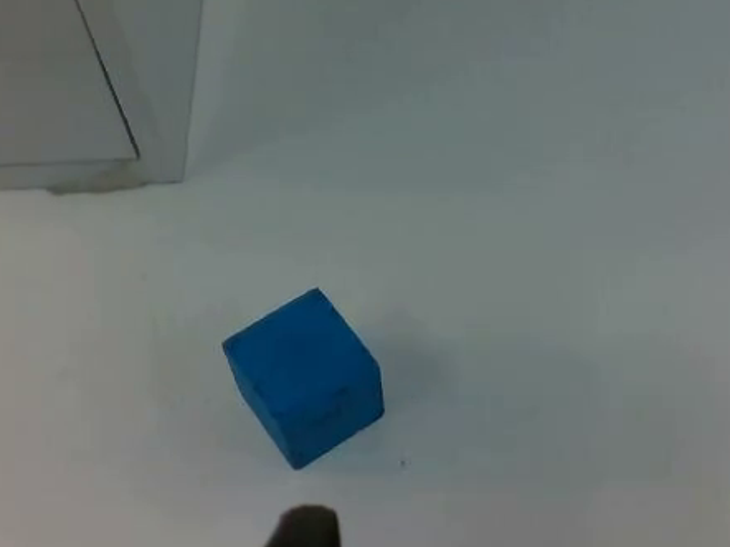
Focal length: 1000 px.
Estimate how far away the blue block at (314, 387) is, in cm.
44.9
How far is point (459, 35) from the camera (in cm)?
58.8
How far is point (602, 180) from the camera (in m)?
0.524
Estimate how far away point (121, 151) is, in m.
0.515
